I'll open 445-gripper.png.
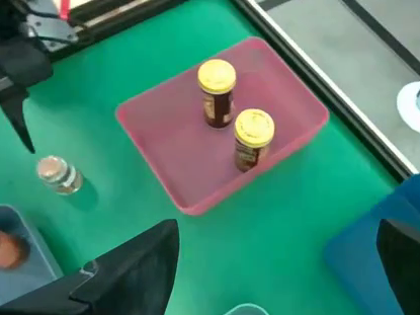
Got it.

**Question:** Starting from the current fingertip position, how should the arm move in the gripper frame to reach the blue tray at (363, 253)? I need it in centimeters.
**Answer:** The fingertips need to go 14.5 centimetres to the right, 20.9 centimetres down and 31.2 centimetres forward.

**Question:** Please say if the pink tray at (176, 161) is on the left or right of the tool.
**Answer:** Easy: left.

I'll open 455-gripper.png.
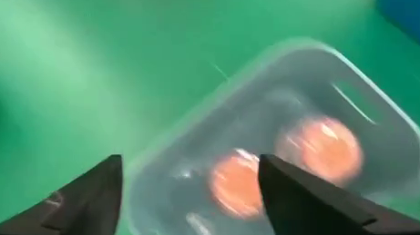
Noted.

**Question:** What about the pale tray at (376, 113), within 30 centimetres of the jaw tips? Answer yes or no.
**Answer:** yes

